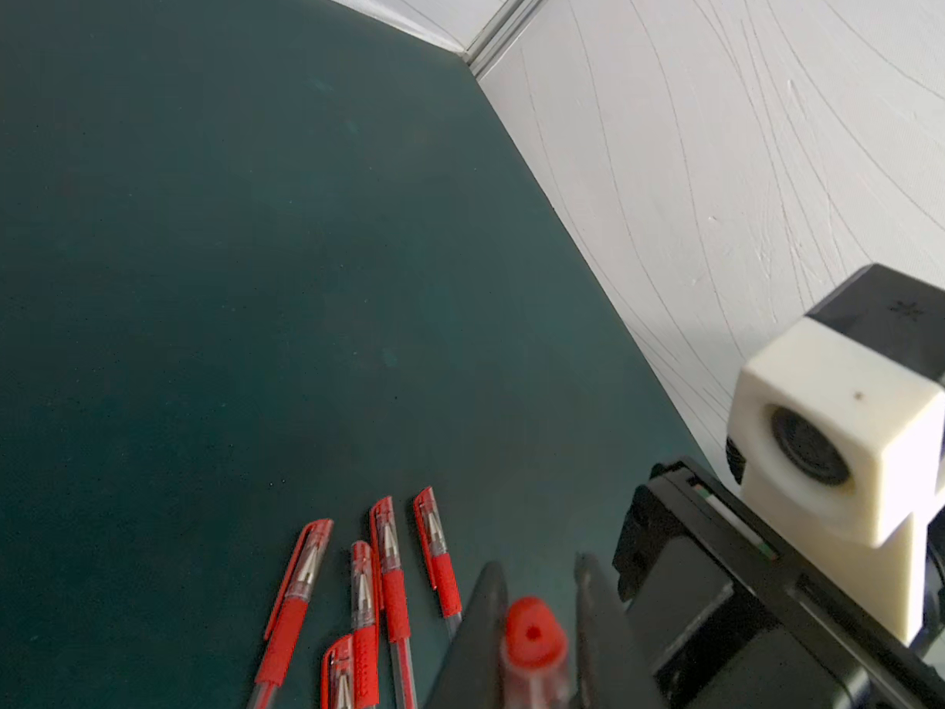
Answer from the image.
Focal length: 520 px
Input: Could you work out how far sideways the hand must move to line up with the outermost pen located at (289, 612), in mm? A rough figure will do. Number only. Use signs: + is right.
Output: -107
Input: In the gripper's own coordinates, how far up or down is the outermost pen located at (289, 612) from its approach axis, in mm? A rough figure will do. Number only. Use signs: + is up.
Output: -122
Input: Camera distance of the outermost pen located at (289, 612), in mm? A rough figure will do. Number only.
Output: 219
Input: how far sideways is the pen cap located at (536, 647) from the tool tip
(in mm) A rough figure will do. Number only. Positive means right.
Output: -1
